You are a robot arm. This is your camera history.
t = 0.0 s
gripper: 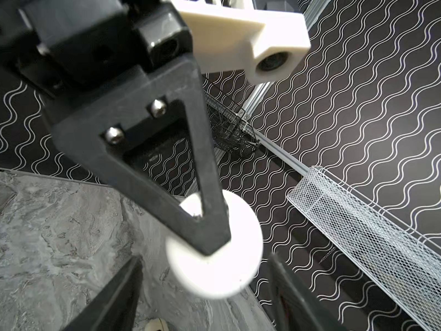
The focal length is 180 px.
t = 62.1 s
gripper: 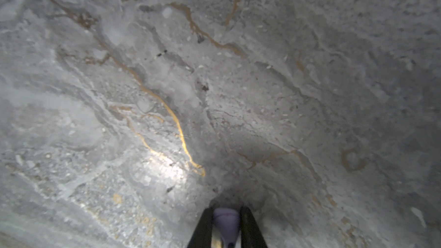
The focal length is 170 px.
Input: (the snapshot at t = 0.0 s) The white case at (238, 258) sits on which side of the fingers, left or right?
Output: Right.
